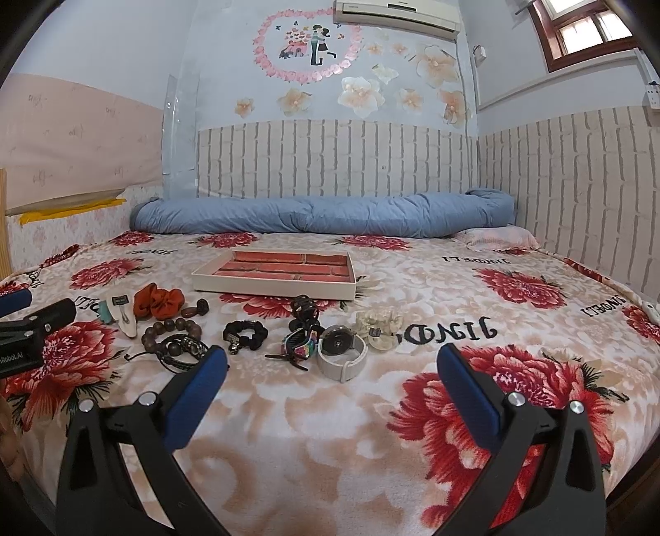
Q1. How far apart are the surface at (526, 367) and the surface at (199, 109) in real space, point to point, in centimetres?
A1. 194.5

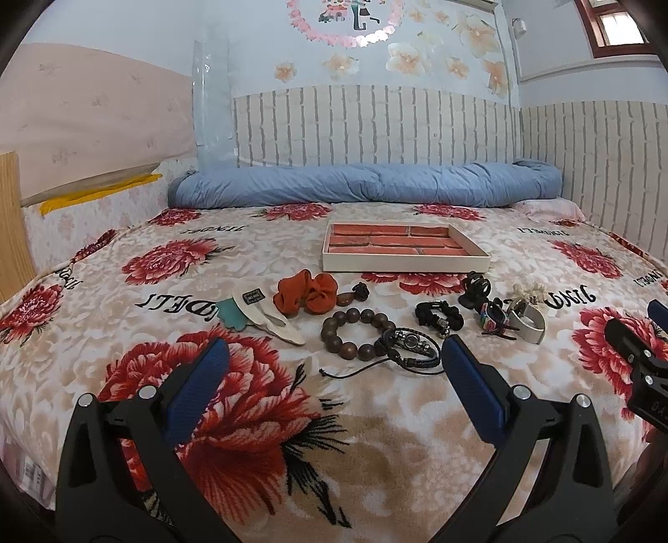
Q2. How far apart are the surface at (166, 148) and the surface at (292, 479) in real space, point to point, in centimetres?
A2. 140.9

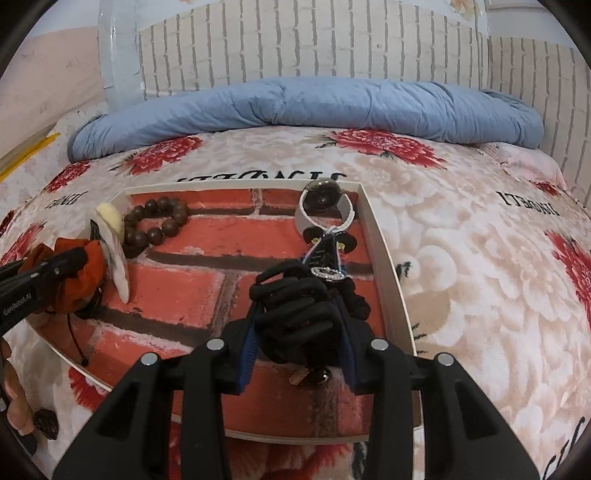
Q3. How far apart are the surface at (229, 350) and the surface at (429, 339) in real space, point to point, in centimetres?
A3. 14.1

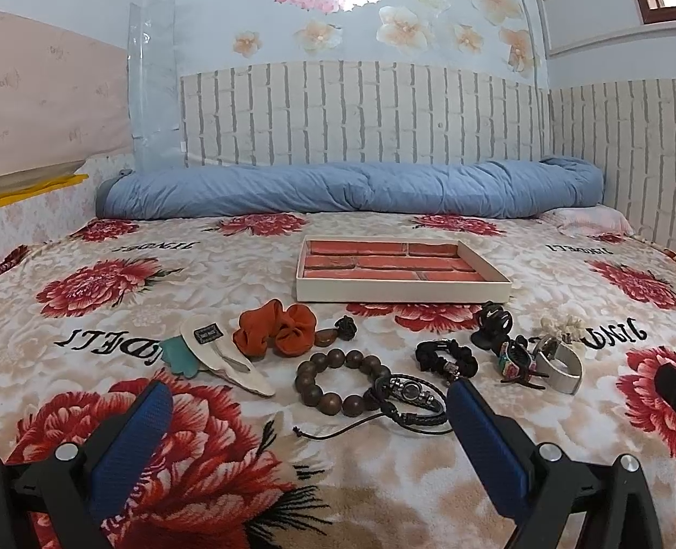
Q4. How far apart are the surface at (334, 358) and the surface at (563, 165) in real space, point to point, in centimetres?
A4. 135.8

